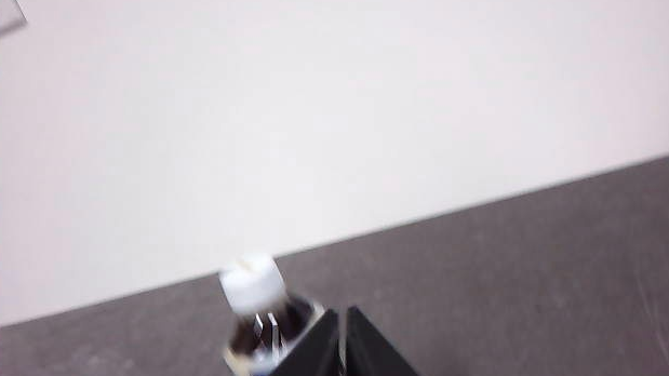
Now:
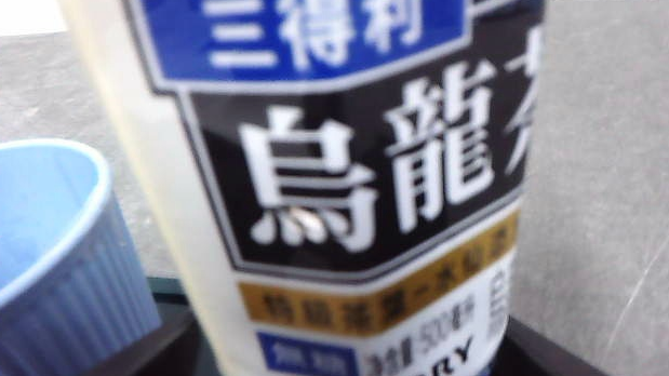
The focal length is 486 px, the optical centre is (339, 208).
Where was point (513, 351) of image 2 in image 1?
on the gripper
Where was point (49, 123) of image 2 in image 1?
[143, 370]
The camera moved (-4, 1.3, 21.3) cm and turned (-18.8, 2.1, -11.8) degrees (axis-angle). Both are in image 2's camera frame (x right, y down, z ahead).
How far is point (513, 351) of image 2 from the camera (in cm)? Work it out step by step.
Same point in image 1: it moves with the camera, so can't triangulate
Estimated depth ~ 10.2 cm
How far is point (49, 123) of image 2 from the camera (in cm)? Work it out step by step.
Same point in image 1: (143, 370)
Lens distortion: small
Corrected for the turn = (143, 370) rotated by (18.8, -2.1, 11.8) degrees = (118, 164)
Parallax in x = 118 - 49 = 69 px
Pixels from centre = 118 - 339 = -221 px
Depth = (focal length * move right - pixels from centre * move ahead) / parallax = (486 * (-4) - (-221) * 21.3) / 69 = (-1944 - (-4707.3)) / 69 = 2763.3 / 69 = 40.0 cm
